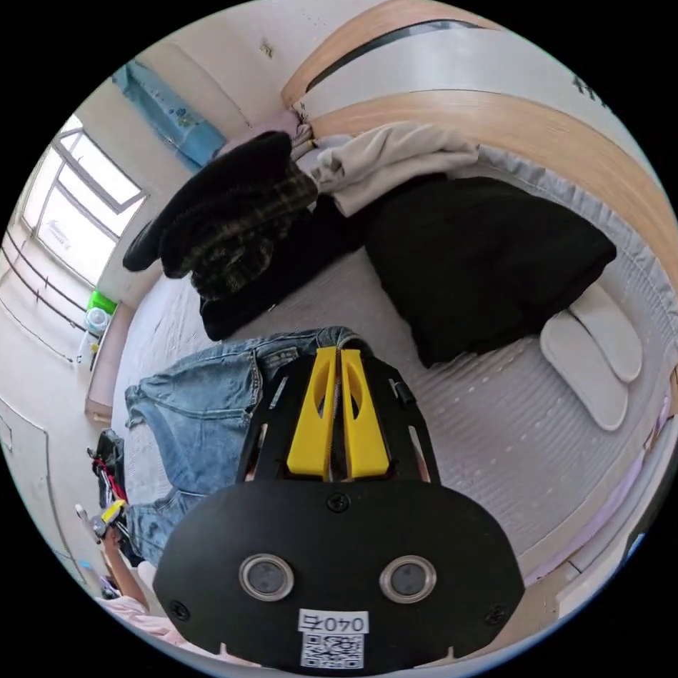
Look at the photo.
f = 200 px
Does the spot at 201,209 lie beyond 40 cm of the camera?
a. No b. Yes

a. No

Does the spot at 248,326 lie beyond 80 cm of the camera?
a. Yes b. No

b. No

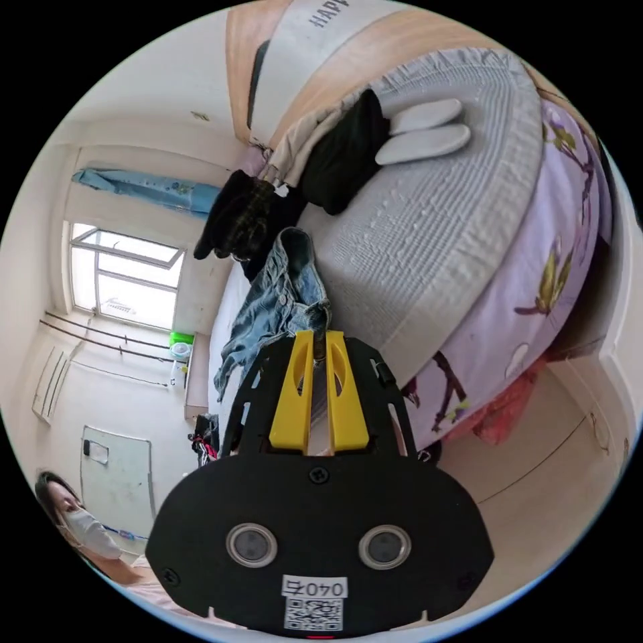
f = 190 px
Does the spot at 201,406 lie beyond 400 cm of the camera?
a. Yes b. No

b. No

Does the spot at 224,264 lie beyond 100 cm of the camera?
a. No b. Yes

b. Yes

